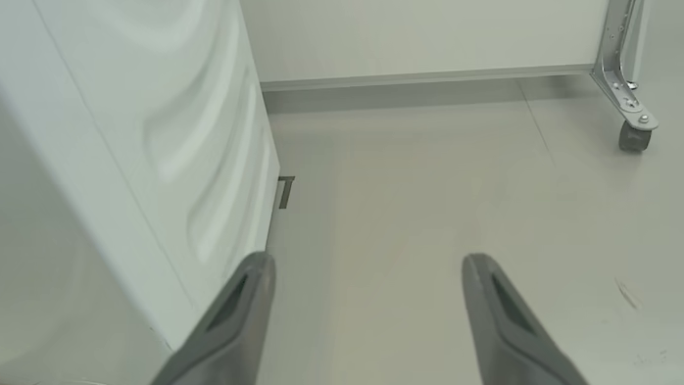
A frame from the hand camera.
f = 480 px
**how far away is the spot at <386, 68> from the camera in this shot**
Around 93.4 centimeters.

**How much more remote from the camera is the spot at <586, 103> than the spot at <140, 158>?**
Around 60.0 centimeters.

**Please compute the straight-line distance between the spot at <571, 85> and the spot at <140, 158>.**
Around 93.8 centimeters.

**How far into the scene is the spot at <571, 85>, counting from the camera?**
Around 103.1 centimeters.

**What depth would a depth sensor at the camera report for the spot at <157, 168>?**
Around 39.5 centimeters.

